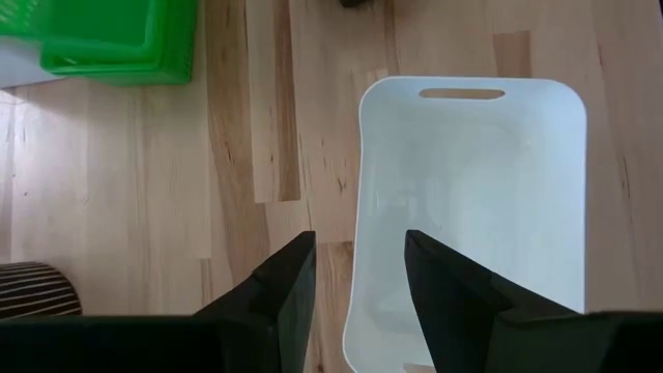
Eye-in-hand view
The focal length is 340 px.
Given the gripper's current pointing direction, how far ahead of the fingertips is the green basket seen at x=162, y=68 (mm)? 213 millimeters
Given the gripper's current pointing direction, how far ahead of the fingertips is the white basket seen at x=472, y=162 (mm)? 186 millimeters
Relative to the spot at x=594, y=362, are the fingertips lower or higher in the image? Higher
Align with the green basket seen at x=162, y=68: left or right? Left
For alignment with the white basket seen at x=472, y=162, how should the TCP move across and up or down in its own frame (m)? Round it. Right by 0.11 meters and down by 0.02 meters
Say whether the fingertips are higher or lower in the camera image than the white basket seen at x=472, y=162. Lower
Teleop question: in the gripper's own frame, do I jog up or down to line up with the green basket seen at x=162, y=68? Up
